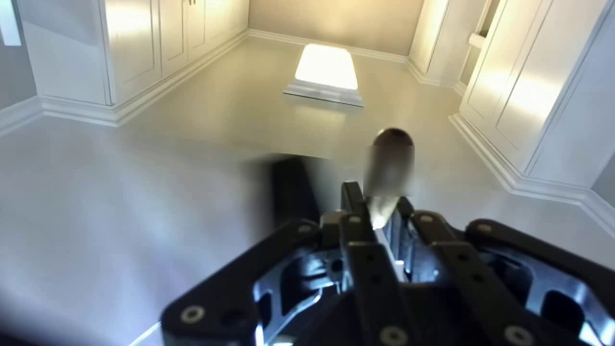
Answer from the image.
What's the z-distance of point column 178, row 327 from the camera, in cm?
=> 7.9 centimetres
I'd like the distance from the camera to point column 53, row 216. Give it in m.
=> 1.002 metres
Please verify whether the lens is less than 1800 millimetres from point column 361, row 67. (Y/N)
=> N
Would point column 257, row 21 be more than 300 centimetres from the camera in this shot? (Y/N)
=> Y
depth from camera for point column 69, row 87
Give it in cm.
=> 150.4 centimetres
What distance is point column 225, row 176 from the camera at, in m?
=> 1.329 metres
